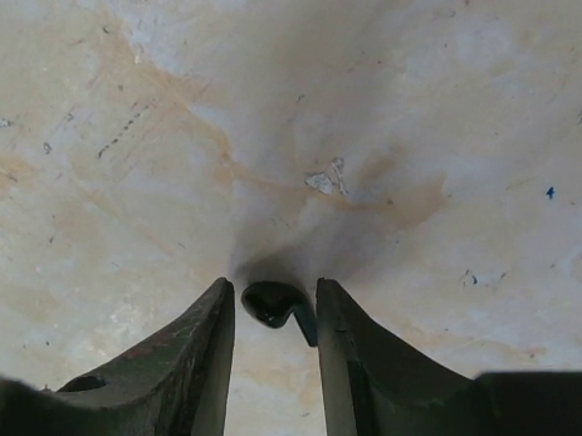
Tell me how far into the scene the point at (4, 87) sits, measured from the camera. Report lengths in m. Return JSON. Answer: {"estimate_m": 0.122}
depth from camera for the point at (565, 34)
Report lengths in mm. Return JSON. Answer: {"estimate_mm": 113}
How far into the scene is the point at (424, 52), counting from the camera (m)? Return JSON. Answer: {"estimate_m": 0.116}
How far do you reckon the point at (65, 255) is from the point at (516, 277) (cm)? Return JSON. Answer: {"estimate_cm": 13.9}
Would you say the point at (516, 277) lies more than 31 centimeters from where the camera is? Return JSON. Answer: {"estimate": false}
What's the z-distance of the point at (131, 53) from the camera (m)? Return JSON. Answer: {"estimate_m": 0.117}
